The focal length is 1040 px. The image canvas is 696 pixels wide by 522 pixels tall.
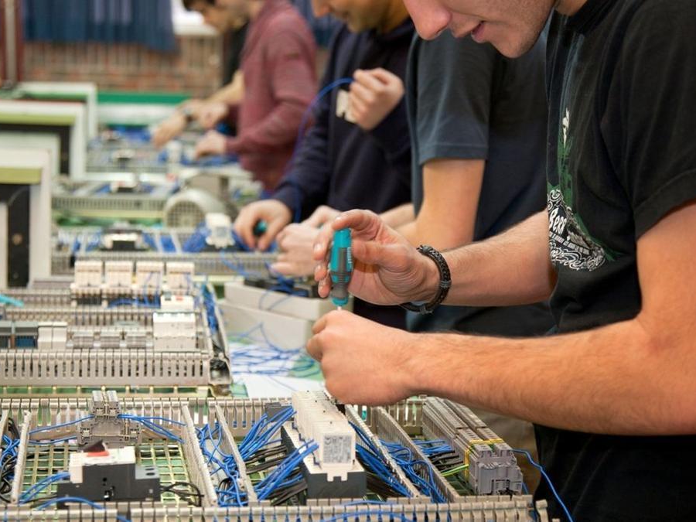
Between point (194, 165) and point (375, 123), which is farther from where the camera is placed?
point (194, 165)

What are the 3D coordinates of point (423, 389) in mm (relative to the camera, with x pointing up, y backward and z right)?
(-131, -1060, 77)

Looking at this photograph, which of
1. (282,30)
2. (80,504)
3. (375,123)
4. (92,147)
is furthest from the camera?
(92,147)

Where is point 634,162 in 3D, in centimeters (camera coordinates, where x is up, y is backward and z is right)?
(9, -96, 26)

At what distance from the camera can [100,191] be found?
11.9ft

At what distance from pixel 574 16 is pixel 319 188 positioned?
173 centimetres

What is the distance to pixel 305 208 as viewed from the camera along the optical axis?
278 cm

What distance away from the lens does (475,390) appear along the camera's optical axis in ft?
3.38

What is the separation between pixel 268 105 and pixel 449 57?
243 centimetres

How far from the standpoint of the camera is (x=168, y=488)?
115cm

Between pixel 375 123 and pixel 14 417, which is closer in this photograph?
pixel 14 417

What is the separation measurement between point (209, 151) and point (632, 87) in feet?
10.7

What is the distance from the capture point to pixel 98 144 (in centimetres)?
506

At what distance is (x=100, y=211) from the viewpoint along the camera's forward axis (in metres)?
3.46

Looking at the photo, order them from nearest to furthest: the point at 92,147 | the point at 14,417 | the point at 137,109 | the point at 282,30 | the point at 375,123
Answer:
the point at 14,417, the point at 375,123, the point at 282,30, the point at 92,147, the point at 137,109

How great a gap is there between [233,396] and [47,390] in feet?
1.01

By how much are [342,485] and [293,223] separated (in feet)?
5.34

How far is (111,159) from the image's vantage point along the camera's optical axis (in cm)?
451

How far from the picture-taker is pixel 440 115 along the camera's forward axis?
1.69 m

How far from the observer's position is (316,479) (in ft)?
3.64

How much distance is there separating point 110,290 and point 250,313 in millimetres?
305

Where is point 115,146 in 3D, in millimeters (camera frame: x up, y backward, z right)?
(547, -4934, -1111)
